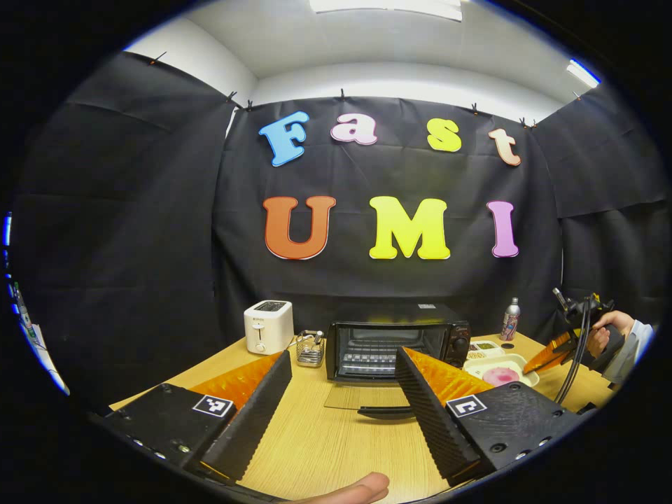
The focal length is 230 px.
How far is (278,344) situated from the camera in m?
0.606

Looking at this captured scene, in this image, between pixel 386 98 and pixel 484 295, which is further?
pixel 386 98

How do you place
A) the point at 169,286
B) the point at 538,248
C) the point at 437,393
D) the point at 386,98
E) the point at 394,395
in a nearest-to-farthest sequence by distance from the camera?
the point at 437,393 → the point at 394,395 → the point at 169,286 → the point at 538,248 → the point at 386,98

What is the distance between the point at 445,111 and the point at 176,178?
55.80 inches

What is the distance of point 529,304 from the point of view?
0.777 m

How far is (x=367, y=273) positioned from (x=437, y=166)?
66.9 centimetres

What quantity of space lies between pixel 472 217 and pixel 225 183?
119.3 centimetres

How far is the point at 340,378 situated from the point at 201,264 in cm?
78.1

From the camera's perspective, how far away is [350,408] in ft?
1.198

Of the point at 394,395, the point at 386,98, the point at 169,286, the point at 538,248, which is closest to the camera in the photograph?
the point at 394,395

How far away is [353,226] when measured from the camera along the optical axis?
934mm

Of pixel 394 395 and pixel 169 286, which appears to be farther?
pixel 169 286

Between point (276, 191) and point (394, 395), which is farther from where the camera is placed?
point (276, 191)

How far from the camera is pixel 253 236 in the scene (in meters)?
0.949

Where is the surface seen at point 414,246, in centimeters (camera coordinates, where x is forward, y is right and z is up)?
(90.6, 33.3, 2.6)

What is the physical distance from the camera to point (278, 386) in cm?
10.9

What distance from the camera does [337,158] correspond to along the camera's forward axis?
95.4 centimetres

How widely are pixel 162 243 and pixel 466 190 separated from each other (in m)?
1.348

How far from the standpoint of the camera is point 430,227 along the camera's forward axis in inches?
35.77

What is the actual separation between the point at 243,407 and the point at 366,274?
859 millimetres

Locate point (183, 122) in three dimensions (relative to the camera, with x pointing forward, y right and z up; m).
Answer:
(0.677, -0.715, 0.680)

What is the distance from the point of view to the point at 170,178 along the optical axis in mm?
695

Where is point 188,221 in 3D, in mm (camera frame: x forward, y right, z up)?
(806, -638, 151)
